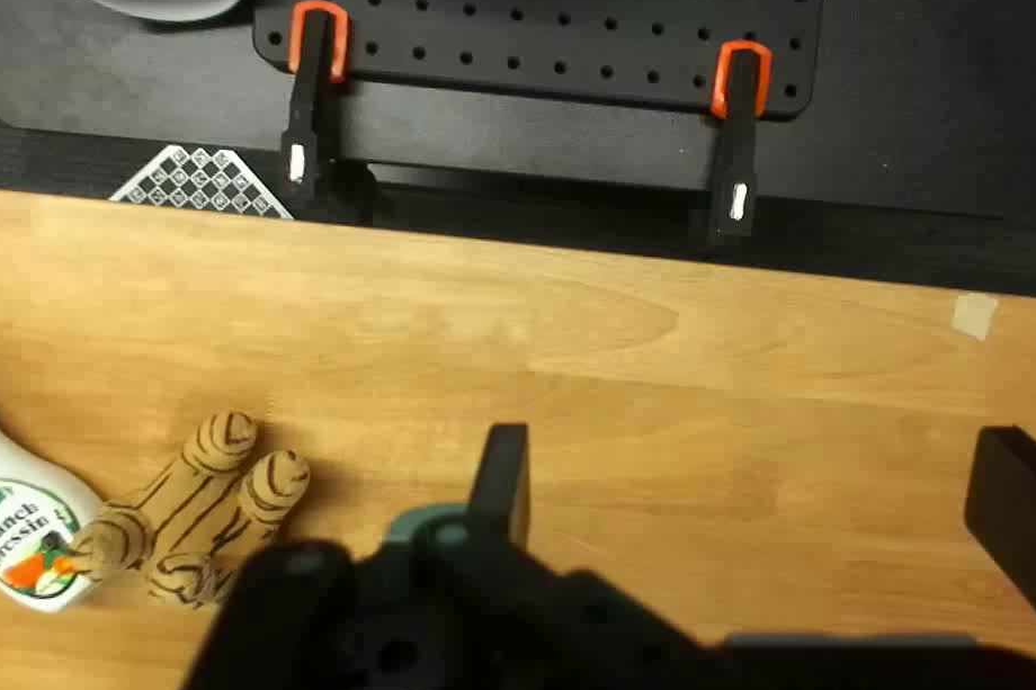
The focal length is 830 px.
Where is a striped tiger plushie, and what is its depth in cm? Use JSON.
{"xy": [180, 532], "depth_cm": 41.8}
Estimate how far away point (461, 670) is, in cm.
11.7
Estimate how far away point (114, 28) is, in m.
0.45
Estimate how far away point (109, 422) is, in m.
0.47
